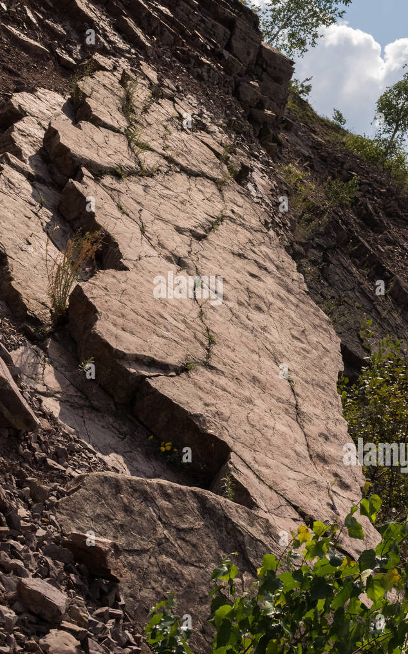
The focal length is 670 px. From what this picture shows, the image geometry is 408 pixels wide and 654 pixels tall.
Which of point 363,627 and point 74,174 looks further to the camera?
point 74,174

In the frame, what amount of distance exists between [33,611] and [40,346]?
2156 mm

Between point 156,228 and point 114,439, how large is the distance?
275 centimetres

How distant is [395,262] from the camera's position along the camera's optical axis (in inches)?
578

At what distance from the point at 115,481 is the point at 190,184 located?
4.90 meters

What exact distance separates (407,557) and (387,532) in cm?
13

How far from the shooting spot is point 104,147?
694cm

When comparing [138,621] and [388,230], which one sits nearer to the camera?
[138,621]

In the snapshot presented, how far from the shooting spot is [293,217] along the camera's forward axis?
996 centimetres

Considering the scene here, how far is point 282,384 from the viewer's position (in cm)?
614

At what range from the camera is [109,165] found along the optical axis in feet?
22.3

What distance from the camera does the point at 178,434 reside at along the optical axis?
15.6 ft

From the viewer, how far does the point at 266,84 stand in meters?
12.3

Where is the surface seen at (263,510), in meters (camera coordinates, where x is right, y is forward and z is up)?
(0.40, 4.57, -1.24)

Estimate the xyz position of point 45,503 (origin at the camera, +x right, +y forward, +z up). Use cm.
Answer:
(-83, 354, -93)

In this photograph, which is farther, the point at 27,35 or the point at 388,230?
the point at 388,230

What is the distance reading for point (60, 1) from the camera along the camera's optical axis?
337 inches

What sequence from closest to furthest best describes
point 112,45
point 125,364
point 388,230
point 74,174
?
point 125,364 < point 74,174 < point 112,45 < point 388,230

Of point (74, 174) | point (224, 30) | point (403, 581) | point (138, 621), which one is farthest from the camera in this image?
point (224, 30)

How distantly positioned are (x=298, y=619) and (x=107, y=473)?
1.48 m

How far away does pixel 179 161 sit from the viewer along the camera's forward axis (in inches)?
320

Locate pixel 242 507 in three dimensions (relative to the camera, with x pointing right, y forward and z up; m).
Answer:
(0.24, 4.24, -1.12)

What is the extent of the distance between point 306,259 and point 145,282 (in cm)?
467
